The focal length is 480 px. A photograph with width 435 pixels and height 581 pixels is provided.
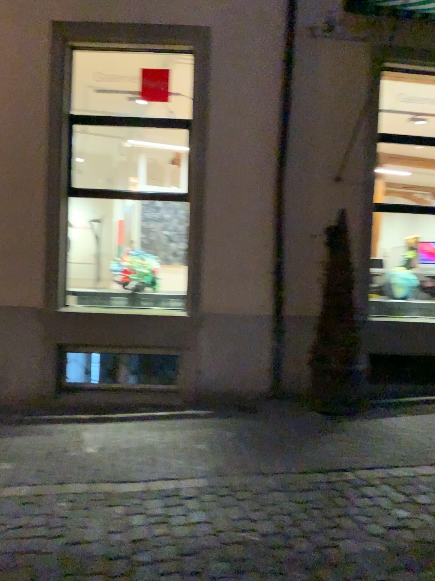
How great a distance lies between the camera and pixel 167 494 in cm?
336

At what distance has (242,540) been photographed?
2.73 m

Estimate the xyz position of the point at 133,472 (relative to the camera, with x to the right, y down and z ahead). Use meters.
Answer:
(-0.65, 1.47, 3.76)

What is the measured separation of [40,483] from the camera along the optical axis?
3.58 metres

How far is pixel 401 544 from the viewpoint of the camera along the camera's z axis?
105 inches

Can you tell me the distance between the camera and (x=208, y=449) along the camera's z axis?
4223 millimetres

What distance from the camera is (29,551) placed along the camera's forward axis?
265 centimetres

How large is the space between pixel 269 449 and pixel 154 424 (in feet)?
4.25

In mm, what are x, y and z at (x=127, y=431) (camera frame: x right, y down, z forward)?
(-878, 1437, 4711)

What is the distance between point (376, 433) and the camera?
4473mm

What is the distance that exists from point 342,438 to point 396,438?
48cm

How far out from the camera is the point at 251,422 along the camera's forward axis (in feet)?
16.0

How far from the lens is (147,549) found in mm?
2643

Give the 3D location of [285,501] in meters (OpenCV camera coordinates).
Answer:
(0.46, 1.46, 3.23)
